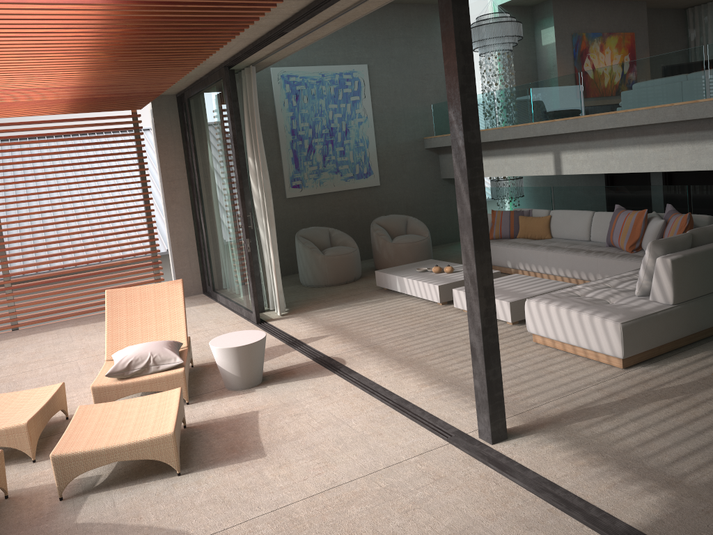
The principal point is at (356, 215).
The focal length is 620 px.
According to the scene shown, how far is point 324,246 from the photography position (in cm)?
907

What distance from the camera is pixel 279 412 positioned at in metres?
4.51

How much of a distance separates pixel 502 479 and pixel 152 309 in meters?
3.58

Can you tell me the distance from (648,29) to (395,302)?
1013 centimetres

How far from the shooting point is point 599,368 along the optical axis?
182 inches

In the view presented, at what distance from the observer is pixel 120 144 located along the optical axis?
1607 cm

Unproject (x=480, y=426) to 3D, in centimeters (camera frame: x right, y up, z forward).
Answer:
(75, -127, 371)

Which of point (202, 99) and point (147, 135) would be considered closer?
point (202, 99)

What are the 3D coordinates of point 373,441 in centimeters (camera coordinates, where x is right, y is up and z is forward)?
(11, -143, 390)

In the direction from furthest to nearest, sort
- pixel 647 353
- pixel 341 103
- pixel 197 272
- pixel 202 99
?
pixel 341 103
pixel 197 272
pixel 202 99
pixel 647 353

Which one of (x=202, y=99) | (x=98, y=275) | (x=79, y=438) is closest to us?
(x=79, y=438)

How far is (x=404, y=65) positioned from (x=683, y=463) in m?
8.52

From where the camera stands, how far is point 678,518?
2.78 metres

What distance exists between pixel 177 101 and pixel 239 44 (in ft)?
11.2

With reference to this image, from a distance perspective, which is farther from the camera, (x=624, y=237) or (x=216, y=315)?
(x=216, y=315)

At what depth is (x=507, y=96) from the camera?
9.25 m

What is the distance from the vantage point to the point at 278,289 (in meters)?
7.32

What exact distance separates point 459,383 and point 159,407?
85.0 inches

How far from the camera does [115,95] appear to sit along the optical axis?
6965mm

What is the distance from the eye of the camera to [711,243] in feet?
16.7

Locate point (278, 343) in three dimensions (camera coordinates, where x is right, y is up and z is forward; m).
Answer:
(-0.80, -1.30, 6.27)

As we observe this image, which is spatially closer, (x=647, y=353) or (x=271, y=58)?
(x=647, y=353)

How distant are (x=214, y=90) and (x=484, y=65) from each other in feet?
18.6
